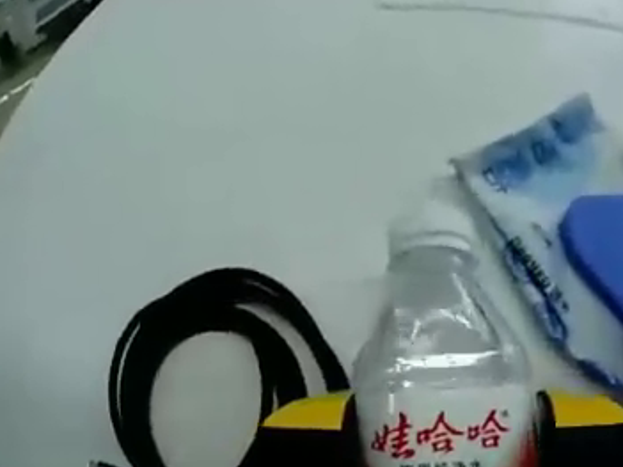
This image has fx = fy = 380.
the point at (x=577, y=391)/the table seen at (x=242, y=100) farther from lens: the table seen at (x=242, y=100)
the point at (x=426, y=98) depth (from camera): 22.0 cm
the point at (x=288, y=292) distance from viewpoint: 15.8 cm
